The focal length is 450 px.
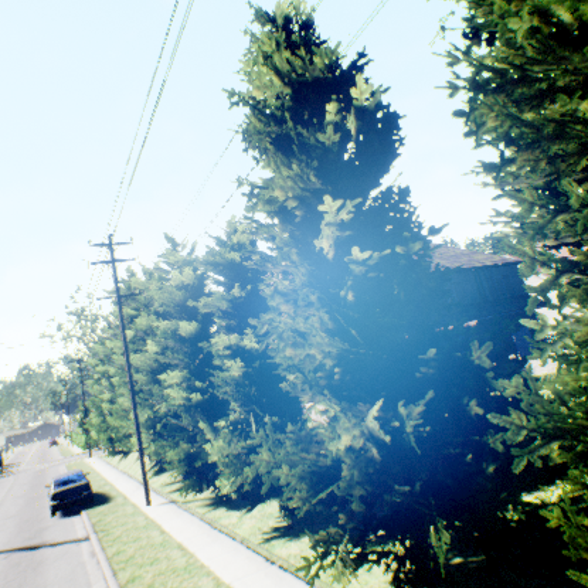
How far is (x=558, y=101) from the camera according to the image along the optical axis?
443cm

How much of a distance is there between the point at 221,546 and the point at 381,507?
16.8ft

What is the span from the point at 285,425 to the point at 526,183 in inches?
379

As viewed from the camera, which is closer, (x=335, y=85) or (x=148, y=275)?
(x=335, y=85)

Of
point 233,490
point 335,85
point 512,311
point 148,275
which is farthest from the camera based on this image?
point 512,311

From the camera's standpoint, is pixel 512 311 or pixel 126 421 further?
pixel 512 311

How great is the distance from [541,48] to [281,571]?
33.5ft

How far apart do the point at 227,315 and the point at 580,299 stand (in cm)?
1048

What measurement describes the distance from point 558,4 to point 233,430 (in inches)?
444

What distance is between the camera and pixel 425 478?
7.12 m

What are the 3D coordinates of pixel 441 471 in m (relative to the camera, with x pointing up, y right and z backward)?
(-2.60, 2.13, -7.25)

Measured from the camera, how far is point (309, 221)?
949cm

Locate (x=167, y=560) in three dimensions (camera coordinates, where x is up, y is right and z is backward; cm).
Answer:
(-683, -333, -1186)

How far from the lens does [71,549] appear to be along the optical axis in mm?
14959

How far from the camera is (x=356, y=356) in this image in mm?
8026

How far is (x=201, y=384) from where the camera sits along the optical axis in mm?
17801

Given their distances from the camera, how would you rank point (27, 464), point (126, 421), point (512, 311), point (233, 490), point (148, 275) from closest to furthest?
point (233, 490) → point (148, 275) → point (126, 421) → point (512, 311) → point (27, 464)

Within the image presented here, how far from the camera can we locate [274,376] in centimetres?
1310

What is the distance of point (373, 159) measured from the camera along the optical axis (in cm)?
930

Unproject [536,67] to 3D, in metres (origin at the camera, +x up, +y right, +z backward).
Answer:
(2.18, 2.28, -4.49)

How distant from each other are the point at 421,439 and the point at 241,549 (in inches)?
230

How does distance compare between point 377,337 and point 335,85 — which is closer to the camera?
point 377,337

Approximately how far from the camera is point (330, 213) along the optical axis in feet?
26.5
